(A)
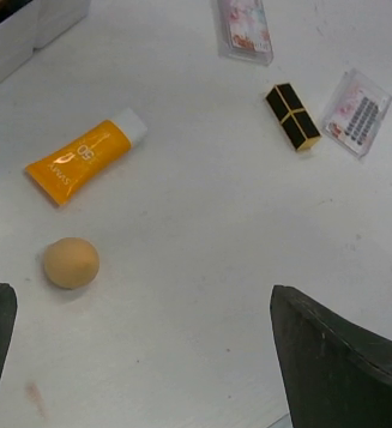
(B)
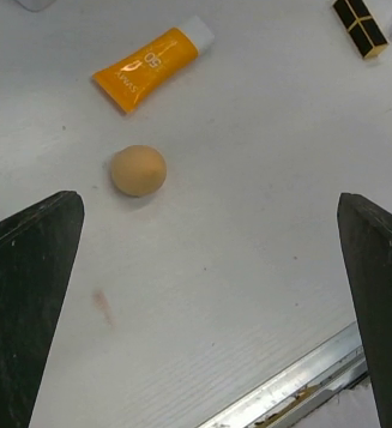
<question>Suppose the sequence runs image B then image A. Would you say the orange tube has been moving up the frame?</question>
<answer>no</answer>
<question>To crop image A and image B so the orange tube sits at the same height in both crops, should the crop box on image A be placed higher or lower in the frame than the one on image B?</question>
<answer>lower</answer>
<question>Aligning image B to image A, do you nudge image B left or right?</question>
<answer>left</answer>
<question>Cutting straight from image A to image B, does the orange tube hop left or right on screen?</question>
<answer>right</answer>
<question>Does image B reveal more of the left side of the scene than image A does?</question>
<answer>yes</answer>
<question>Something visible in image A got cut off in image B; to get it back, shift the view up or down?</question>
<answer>up</answer>
